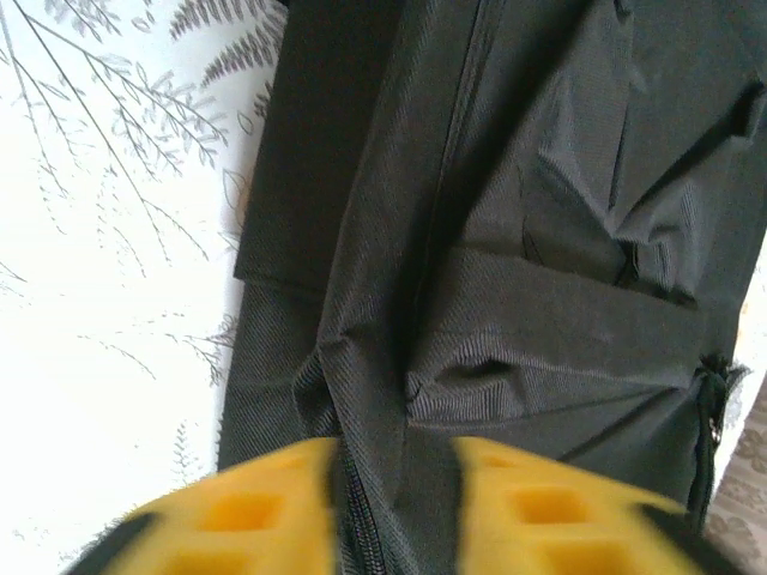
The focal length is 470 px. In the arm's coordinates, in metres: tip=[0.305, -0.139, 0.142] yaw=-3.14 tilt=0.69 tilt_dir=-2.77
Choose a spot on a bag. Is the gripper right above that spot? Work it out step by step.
Bag: pixel (396, 324)
Spot straight below the gripper: (311, 396)
Gap right in the picture ≈ 0.026 m
Gap up in the picture ≈ 0.016 m
Picture right, in the arm's axes = (cos(yaw), sin(yaw)) = (cos(-3.14), sin(-3.14)) = (-1.000, -0.002)
Picture up, in the arm's axes = (-sin(yaw), cos(yaw)) = (0.002, -1.000)
Move = gap right × picture right + gap up × picture up = 0.026 × (-1.000, -0.002) + 0.016 × (0.002, -1.000) = (-0.026, -0.016) m
New position = tip + move = (0.305, -0.139) + (-0.026, -0.016) = (0.279, -0.155) m
Length of the move = √((-0.026)² + (-0.016)²) = 0.031 m
Lined up (within 0.02 m)? 0.031 ≥ 0.02, so no
